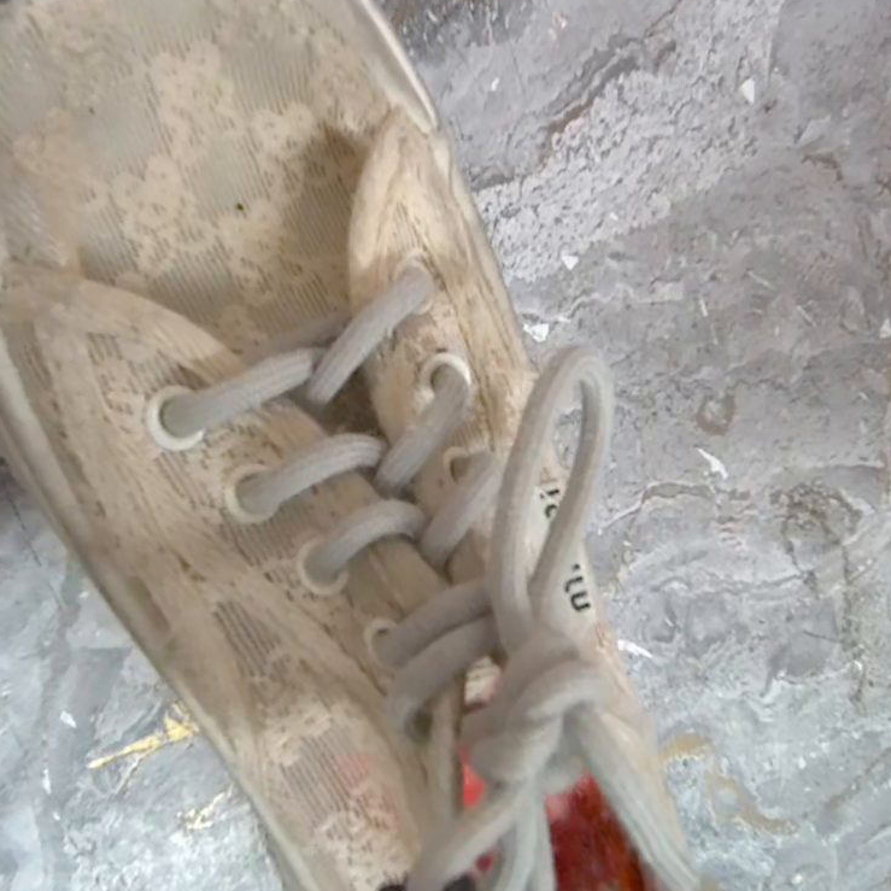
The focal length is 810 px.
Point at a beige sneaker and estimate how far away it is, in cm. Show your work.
Pixel: (175, 212)
Edge pixels: (121, 615), (527, 360)
Span in the image = √((527 − 121)² + (615 − 360)²) = 479 px
True span ≈ 7.9 cm
Distance from the camera = focal length × true span ÷ span in the image = 810 × 7.9 ÷ 479 = 13.4 cm
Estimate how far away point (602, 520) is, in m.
0.21
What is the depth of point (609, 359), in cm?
21.3
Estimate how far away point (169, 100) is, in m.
0.13
